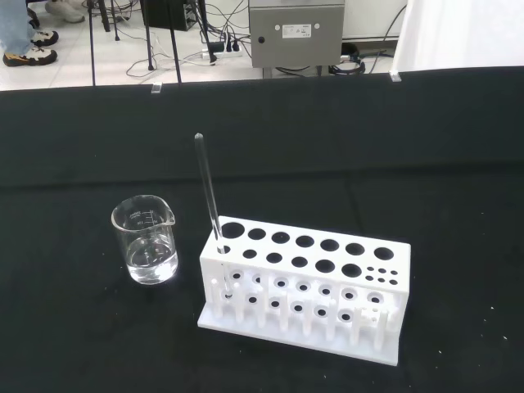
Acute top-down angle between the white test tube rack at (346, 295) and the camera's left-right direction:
15°
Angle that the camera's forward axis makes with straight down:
50°
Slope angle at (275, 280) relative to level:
84°
